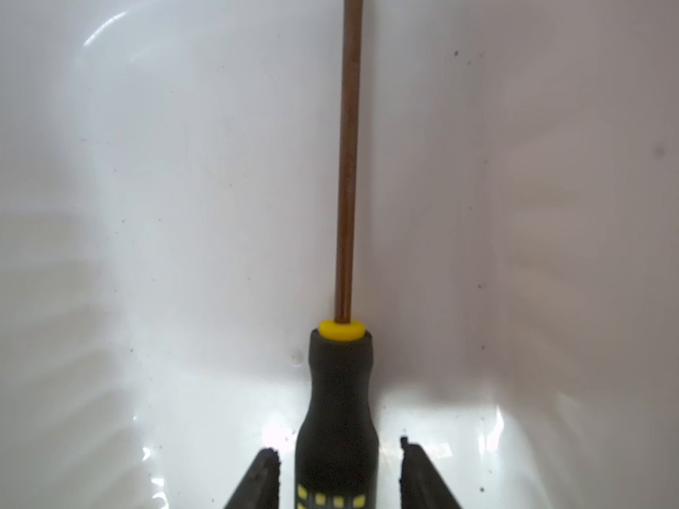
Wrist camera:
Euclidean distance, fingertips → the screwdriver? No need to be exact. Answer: About 1 cm.
